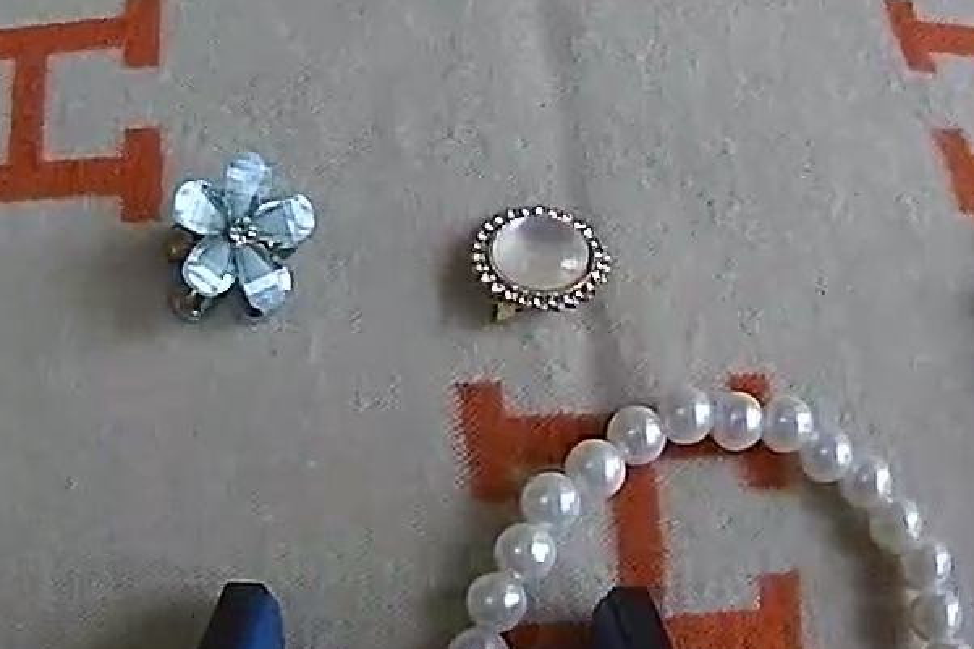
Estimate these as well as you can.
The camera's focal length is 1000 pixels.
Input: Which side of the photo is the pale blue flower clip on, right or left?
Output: left
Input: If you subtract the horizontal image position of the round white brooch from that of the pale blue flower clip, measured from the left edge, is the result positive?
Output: no
